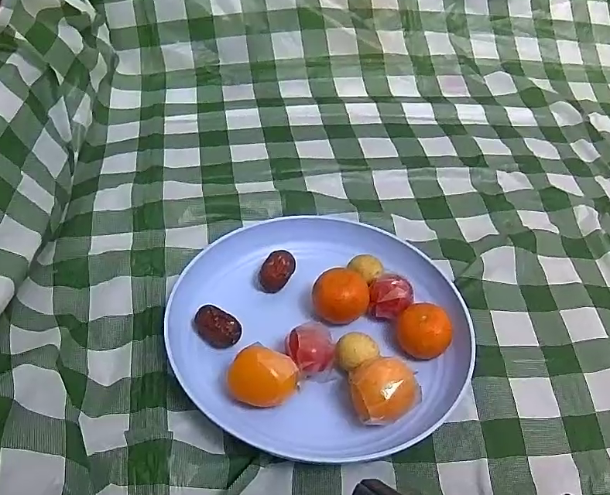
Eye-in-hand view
Of point (129, 295) and point (401, 109), the camera is farther from point (401, 109).
Of point (260, 59) and point (193, 399), the camera is farther from point (260, 59).
Of point (359, 46) and point (180, 425), the camera is farther from point (359, 46).
Measured from the camera, point (90, 59) is 51.3 cm away.
